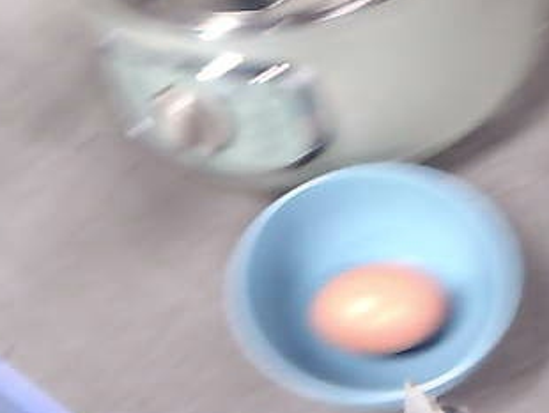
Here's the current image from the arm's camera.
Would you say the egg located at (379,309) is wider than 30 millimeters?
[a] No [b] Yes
[b] Yes
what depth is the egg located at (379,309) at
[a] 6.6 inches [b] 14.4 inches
[b] 14.4 inches
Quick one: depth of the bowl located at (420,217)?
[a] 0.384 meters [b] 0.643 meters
[a] 0.384 meters
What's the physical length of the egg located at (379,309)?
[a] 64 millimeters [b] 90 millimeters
[a] 64 millimeters
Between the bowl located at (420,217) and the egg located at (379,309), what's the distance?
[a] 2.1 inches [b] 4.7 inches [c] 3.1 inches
[a] 2.1 inches
